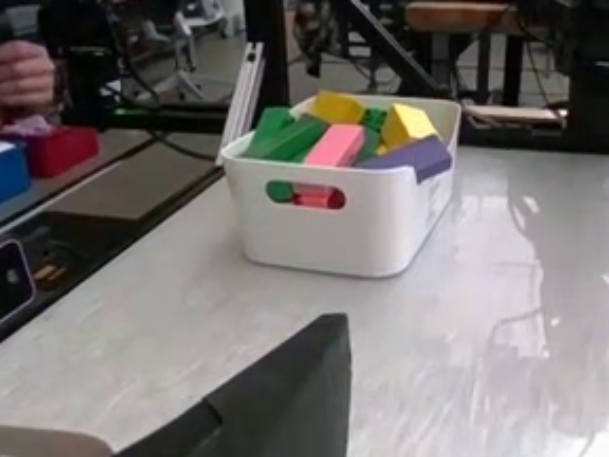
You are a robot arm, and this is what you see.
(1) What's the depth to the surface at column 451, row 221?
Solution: Maybe 56.1 cm.
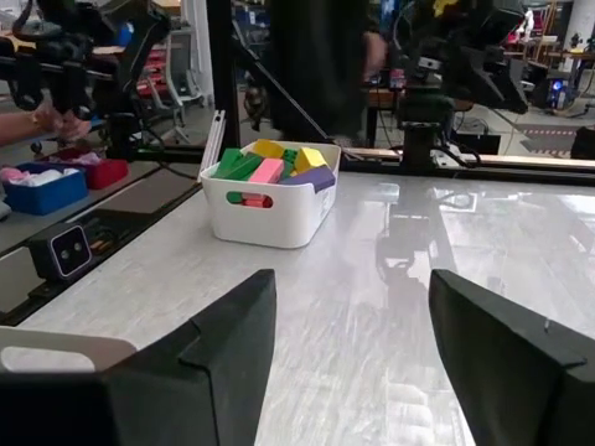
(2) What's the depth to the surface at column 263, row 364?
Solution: Maybe 9.2 cm.
